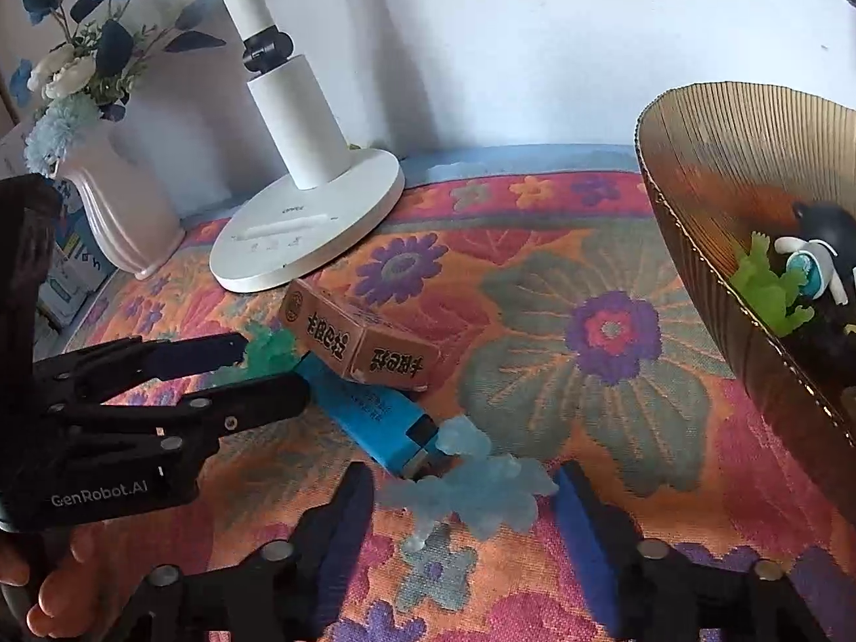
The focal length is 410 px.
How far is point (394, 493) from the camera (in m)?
0.13
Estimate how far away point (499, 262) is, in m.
0.19
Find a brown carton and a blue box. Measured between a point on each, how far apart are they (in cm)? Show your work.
Brown carton: at (357, 342), depth ≈ 12.3 cm
Blue box: at (377, 415), depth ≈ 14.0 cm
Difference across the image ≈ 2.5 cm
Depth difference = 14.0 − 12.3 = 1.7 cm
Distance = √(difference across the image² + depth difference²) = √(2.5² + 1.7²) = 3.0 cm
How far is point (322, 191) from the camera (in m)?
0.26
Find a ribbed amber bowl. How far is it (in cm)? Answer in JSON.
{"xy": [705, 178], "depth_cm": 14.9}
